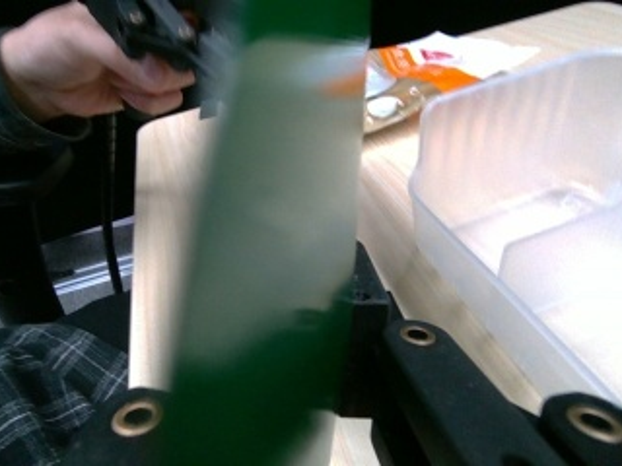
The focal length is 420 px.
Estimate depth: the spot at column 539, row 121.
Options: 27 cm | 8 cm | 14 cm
27 cm
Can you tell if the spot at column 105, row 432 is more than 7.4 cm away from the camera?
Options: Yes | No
No
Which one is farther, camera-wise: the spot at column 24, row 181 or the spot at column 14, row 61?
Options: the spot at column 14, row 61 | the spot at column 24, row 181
the spot at column 24, row 181
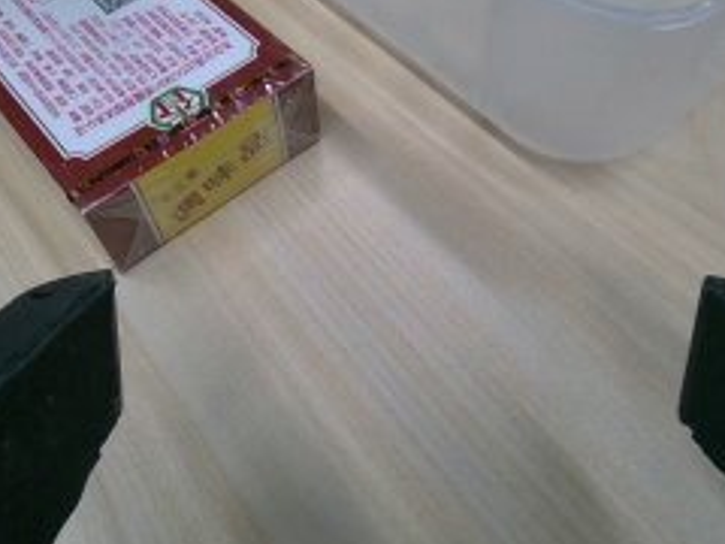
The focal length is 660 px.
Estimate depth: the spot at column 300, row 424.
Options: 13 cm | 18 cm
13 cm
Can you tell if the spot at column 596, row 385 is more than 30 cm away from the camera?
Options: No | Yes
No
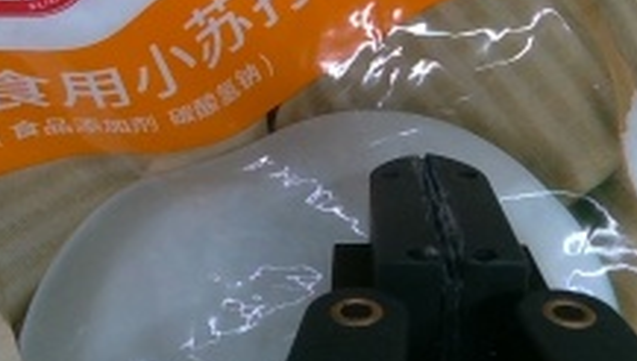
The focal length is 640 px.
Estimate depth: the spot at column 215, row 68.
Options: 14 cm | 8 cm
14 cm
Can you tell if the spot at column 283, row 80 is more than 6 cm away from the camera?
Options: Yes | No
Yes
